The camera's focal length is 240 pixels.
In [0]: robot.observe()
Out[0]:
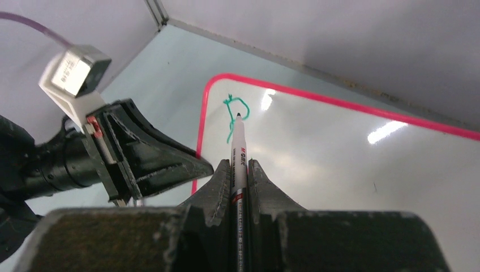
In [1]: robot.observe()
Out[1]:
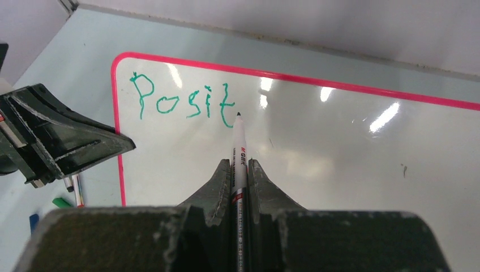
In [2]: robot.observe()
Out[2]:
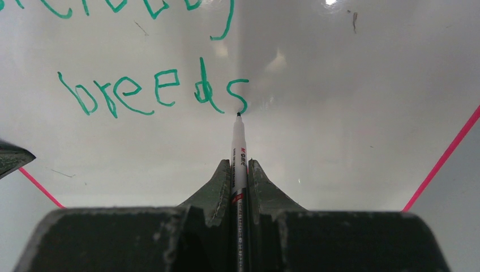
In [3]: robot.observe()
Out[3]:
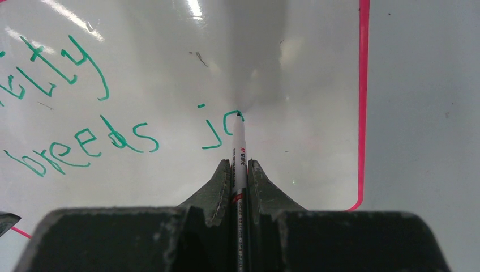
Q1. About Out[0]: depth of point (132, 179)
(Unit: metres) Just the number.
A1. 0.241

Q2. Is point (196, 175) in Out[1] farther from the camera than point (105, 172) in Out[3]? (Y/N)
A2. Y

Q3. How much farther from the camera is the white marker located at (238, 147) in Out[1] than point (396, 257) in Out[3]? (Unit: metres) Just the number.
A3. 0.116

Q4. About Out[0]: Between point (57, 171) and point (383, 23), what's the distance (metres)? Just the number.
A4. 0.483

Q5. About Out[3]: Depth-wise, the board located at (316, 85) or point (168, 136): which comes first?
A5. board located at (316, 85)

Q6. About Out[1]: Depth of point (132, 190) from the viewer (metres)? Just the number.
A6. 0.318

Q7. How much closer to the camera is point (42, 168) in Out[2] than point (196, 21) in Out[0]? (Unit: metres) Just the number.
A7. 0.388

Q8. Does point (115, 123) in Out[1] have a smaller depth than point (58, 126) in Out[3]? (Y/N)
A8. N

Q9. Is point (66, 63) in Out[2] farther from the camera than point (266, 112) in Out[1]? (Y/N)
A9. N

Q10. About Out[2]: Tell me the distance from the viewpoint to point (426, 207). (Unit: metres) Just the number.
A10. 0.270

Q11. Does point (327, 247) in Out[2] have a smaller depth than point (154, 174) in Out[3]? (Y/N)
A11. Y

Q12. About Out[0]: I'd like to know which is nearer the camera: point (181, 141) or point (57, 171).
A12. point (57, 171)

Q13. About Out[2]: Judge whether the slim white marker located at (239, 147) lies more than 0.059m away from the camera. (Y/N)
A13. Y

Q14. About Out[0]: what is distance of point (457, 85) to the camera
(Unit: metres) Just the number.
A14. 0.400

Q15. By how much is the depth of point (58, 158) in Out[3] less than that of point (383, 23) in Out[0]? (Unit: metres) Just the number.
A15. 0.157

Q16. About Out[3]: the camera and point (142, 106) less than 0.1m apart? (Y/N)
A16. N

